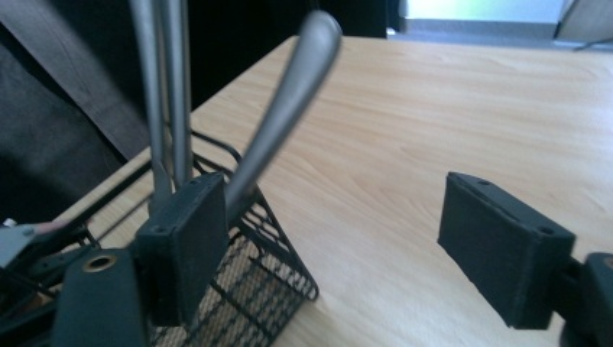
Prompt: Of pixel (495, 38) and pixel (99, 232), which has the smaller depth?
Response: Pixel (99, 232).

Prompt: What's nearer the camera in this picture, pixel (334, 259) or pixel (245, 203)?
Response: Pixel (245, 203).

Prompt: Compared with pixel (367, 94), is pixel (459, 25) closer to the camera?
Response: No.

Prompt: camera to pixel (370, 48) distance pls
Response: Around 18.8 inches.

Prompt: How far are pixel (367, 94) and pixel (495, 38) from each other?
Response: Around 59.5 inches.

